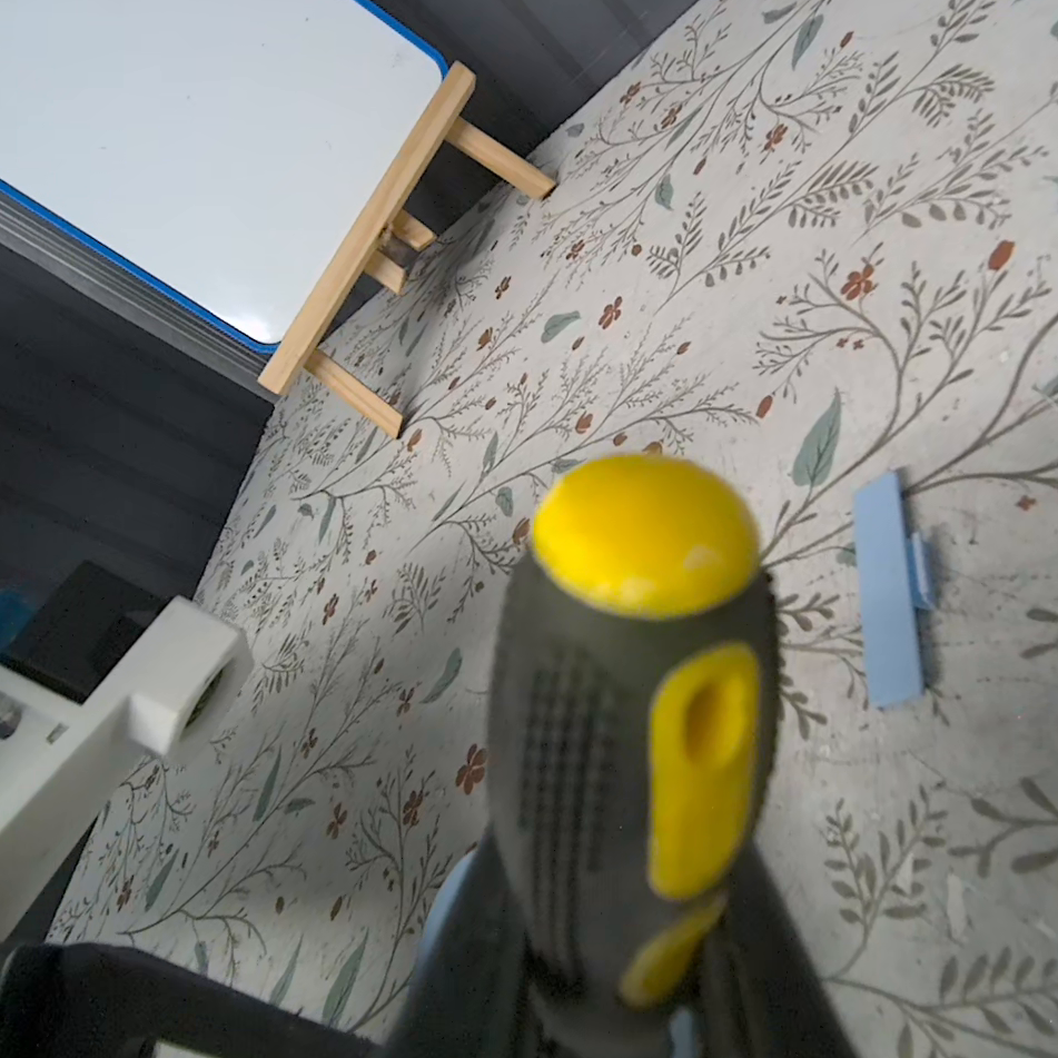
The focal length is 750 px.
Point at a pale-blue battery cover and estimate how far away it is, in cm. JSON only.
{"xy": [890, 605], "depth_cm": 20.0}
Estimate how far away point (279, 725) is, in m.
0.443
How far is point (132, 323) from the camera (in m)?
0.774
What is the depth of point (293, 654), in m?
0.481
